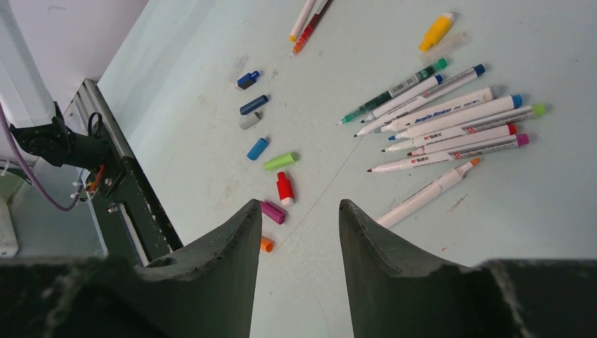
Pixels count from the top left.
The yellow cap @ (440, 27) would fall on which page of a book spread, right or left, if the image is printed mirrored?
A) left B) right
A
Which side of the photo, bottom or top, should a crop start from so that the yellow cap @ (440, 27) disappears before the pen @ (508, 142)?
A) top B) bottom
A
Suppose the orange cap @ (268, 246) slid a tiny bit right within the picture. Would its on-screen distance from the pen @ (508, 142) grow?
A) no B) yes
A
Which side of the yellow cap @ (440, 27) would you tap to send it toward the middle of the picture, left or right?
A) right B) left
A
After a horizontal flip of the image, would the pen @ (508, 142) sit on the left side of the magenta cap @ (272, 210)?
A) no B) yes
B
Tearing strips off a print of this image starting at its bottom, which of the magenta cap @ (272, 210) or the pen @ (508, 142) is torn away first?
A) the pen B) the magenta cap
B
